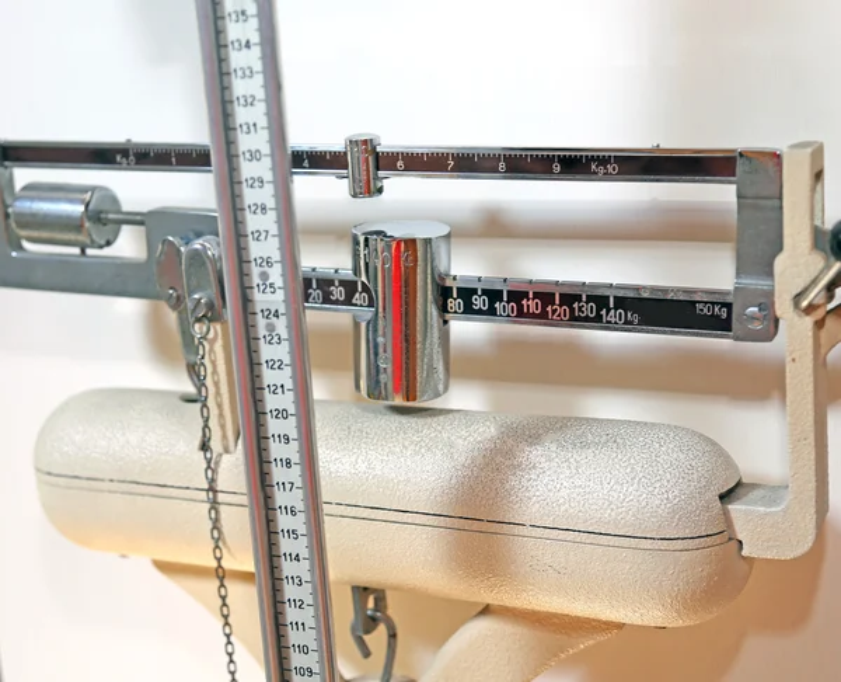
In this image, the depth of the cream colored scale cradle is roughly 784 millimetres.
In camera coordinates, the chrome cylindrical weight seen at (x=402, y=312) has a depth of 790 millimetres.
The actual distance between the chrome cylindrical weight seen at (x=402, y=312) and the cream colored scale cradle seen at (x=478, y=498) is close to 88 millimetres.
Along the camera's viewing axis, the spot at pixel (x=723, y=469) is 771 millimetres out.
The z-distance from the camera to the spot at pixel (x=96, y=500) is 865 millimetres.
